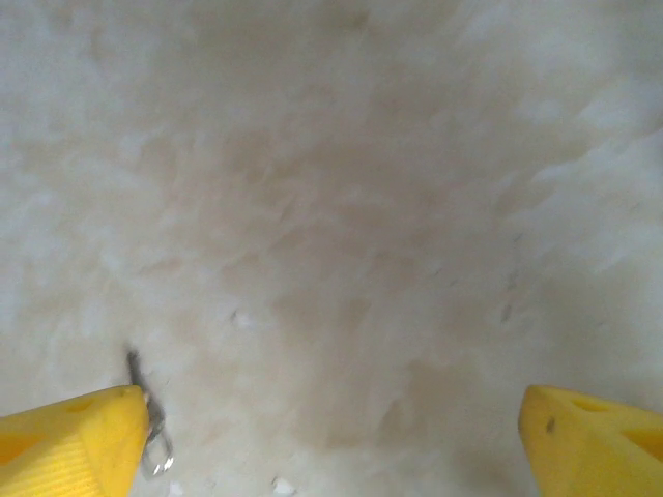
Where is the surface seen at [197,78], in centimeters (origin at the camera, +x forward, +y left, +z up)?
(20.1, 6.7, 8.7)

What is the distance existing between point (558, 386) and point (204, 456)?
0.505 feet

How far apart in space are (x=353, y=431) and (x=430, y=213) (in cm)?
10.0

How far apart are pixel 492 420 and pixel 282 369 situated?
91 millimetres

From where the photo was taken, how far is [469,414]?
0.170 m

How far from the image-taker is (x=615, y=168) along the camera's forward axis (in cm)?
17.8

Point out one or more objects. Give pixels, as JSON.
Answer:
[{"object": "key", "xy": [153, 427]}]

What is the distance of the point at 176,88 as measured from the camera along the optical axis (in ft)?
0.659

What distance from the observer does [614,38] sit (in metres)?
0.186

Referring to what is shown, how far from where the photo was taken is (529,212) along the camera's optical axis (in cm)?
17.9

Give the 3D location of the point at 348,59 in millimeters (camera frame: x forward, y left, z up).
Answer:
(195, -8, 93)

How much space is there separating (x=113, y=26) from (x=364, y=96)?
0.448ft

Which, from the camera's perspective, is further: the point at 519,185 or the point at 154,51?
the point at 154,51

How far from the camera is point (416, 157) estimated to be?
186 mm

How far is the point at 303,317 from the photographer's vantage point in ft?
0.594

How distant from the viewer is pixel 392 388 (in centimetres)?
17.4
